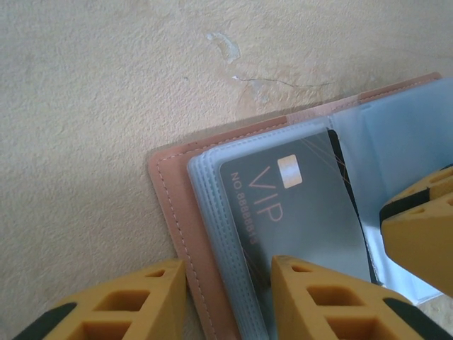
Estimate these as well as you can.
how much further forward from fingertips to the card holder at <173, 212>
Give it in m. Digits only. 0.01
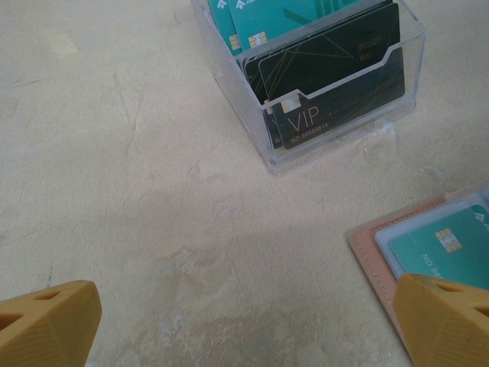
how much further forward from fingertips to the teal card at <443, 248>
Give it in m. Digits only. 0.05
